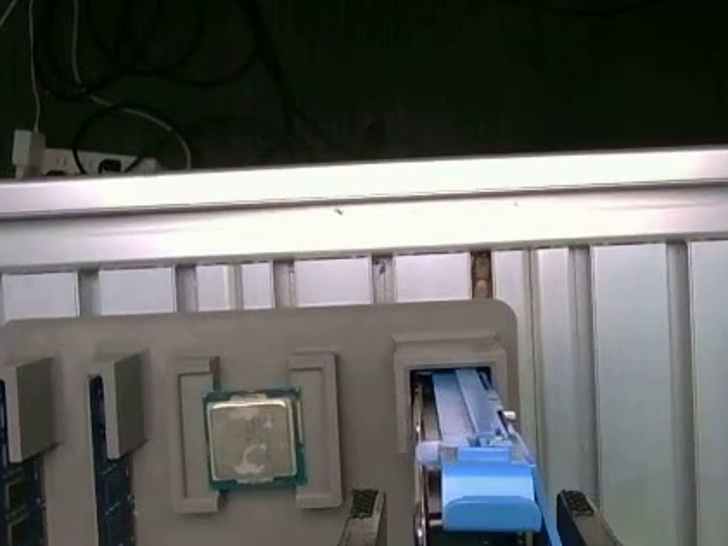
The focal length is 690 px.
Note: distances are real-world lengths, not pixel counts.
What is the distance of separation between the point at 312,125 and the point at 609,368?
35.16 inches

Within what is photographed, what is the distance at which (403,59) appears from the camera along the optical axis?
1.08 meters

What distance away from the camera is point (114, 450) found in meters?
0.26

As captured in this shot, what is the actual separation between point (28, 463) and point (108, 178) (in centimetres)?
11.4

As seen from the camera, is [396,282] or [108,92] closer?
[396,282]

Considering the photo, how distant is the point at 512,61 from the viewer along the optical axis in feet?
3.49

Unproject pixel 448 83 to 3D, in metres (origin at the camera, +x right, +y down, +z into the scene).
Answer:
(0.136, -0.302, 1.075)

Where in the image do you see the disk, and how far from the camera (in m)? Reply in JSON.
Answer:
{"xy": [486, 488], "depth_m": 0.121}

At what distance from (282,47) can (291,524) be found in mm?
948

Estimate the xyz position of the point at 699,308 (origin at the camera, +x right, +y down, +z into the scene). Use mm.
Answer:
(136, 15, 266)

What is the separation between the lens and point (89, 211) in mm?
286

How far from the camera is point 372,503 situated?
0.461 ft

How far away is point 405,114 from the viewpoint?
1.08m

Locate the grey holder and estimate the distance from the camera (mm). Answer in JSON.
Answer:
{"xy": [452, 325], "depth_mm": 267}

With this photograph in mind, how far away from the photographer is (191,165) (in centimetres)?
112.4

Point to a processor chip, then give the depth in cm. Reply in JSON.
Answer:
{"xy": [253, 439], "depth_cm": 26.4}

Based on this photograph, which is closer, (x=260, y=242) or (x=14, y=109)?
(x=260, y=242)

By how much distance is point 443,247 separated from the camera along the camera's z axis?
0.901 feet

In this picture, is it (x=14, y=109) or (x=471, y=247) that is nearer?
(x=471, y=247)

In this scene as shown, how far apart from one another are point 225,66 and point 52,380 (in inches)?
36.12
